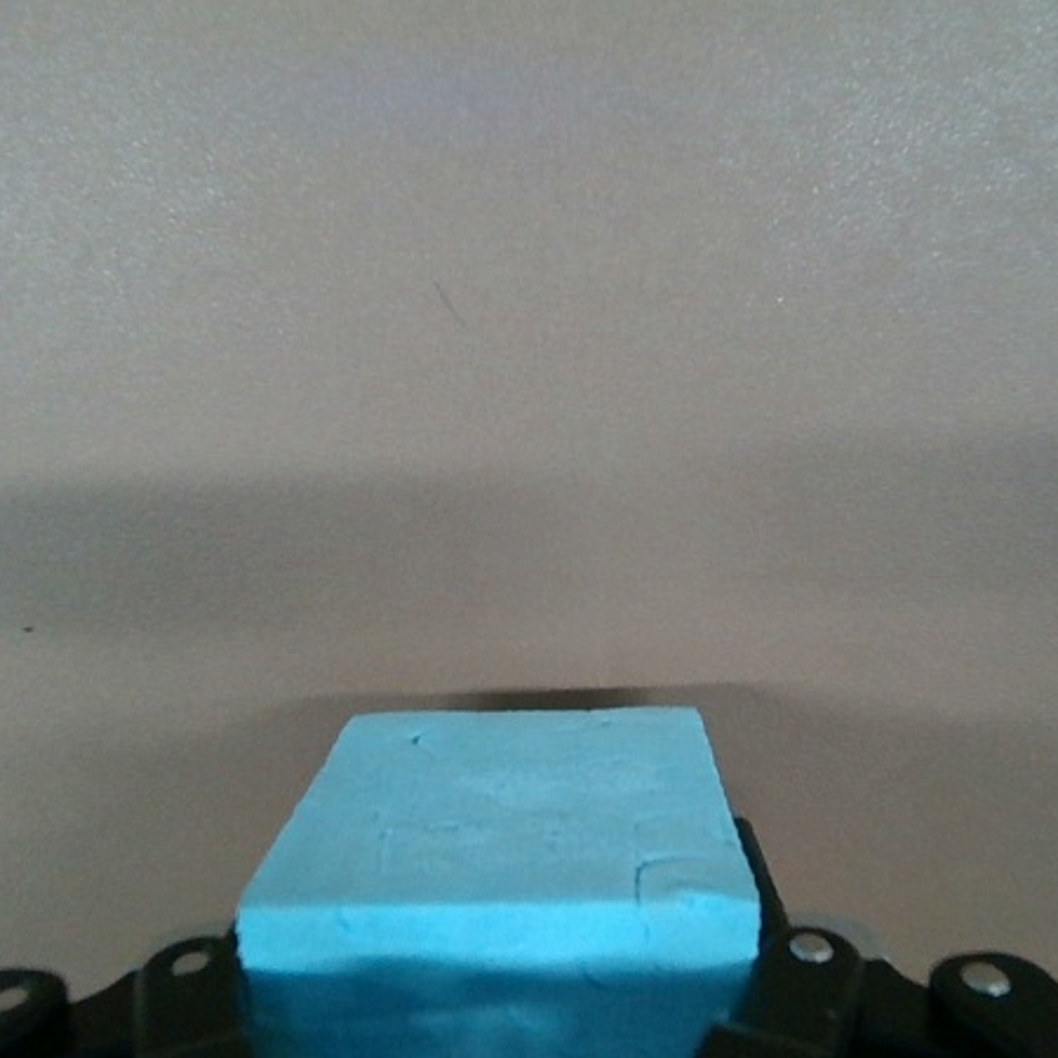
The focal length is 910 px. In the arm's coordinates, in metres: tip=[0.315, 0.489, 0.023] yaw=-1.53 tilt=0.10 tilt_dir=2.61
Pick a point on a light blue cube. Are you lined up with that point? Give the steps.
Light blue cube: pixel (497, 911)
Where the gripper would land: (539, 784)
Offset right in the image ≈ 0.003 m
Offset up in the image ≈ 0.026 m (measured in the arm's xy plane; from this camera angle, the point appears below the landing spot)
Image right, in the arm's axes = (cos(yaw), sin(yaw)) = (cos(-1.53), sin(-1.53)) = (0.041, -0.999)
Image up, in the arm's axes = (-sin(yaw), cos(yaw)) = (0.999, 0.041)
Move = offset right × image right + offset up × image up = 0.003 × (0.041, -0.999) + 0.026 × (0.999, 0.041) = (0.026, -0.002) m
Target = tip + move = (0.315, 0.489) + (0.026, -0.002) = (0.341, 0.487) m
Length of the move = √(0.026² + (-0.002)²) = 0.026 m
Lined up (within 0.02 m)? 0.026 ≥ 0.02, so no
